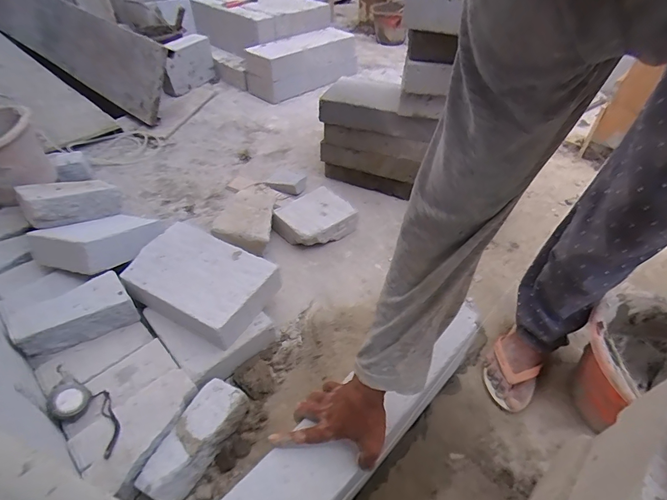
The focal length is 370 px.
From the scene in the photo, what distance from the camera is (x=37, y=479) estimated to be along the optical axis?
0.906 ft

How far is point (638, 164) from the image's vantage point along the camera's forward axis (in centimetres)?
45.1

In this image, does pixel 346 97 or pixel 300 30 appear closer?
pixel 346 97

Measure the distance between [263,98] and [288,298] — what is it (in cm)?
133.7

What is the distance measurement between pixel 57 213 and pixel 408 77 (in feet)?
3.059

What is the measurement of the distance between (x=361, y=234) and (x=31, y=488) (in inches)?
37.83

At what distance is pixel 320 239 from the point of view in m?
1.071

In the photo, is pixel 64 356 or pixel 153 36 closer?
pixel 64 356

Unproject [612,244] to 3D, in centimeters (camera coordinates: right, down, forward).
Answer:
(38.8, -0.7, 50.8)

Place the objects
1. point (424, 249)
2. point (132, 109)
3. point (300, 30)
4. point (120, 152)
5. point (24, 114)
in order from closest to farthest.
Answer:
point (424, 249), point (24, 114), point (120, 152), point (132, 109), point (300, 30)

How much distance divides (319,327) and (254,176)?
72.1 centimetres

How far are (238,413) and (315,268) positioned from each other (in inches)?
18.20

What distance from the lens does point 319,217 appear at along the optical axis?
42.98 inches

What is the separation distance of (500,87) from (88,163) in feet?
5.148

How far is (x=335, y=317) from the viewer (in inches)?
36.31

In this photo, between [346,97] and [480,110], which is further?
[346,97]

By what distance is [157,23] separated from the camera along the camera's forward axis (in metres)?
2.256

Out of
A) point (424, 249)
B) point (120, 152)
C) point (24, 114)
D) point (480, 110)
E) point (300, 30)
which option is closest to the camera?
point (480, 110)

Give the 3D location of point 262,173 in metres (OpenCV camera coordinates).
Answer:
(-0.272, -0.290, 1.395)

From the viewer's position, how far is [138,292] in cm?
80.1

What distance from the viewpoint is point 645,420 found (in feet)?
1.262

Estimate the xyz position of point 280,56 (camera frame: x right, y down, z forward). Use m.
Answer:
(-0.259, -0.934, 1.767)

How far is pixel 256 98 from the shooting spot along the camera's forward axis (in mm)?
1910
